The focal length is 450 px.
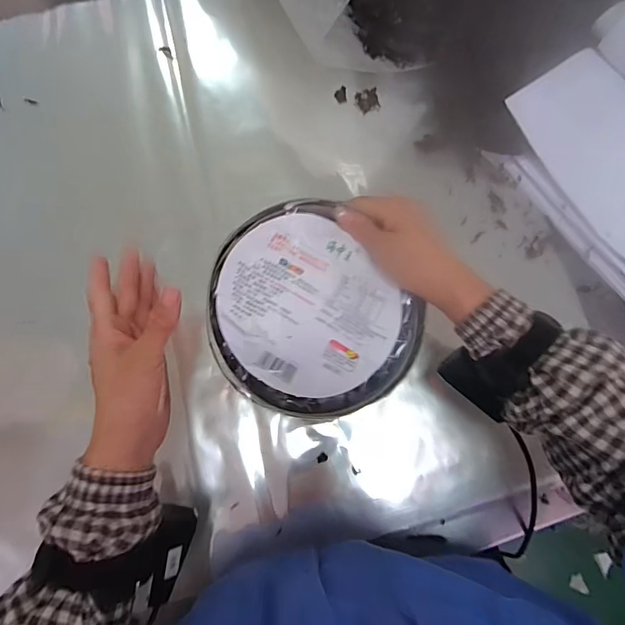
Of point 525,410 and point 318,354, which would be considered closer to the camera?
point 525,410

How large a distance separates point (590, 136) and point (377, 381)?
1.294ft

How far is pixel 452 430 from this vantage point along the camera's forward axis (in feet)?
1.546

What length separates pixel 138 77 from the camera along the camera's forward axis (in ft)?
1.872

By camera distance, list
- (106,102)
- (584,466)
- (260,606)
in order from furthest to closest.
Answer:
(106,102)
(584,466)
(260,606)

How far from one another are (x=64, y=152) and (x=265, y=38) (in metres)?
0.307

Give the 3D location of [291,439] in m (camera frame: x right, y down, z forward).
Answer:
(-0.021, 0.130, 0.455)

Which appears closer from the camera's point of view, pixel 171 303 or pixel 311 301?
pixel 171 303

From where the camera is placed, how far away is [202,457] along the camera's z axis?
0.455m

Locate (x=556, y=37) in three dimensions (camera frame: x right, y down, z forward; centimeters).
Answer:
(29.8, -33.6, 54.6)

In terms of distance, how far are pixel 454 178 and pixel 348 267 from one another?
217mm

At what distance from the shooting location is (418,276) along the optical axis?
38.1 cm

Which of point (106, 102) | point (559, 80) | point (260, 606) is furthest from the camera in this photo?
point (106, 102)

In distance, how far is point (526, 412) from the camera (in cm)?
33.5

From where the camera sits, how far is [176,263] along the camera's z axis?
488 mm

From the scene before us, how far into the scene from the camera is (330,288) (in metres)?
0.394

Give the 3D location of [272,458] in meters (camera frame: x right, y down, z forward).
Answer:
(-0.041, 0.148, 0.451)

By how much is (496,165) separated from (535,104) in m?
0.076

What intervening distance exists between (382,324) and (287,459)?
0.564ft

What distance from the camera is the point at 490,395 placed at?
1.274 feet

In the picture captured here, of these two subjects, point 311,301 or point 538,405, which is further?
point 311,301

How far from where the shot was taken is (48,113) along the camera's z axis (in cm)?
55.6

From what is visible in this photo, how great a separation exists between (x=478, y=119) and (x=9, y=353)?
24.31 inches
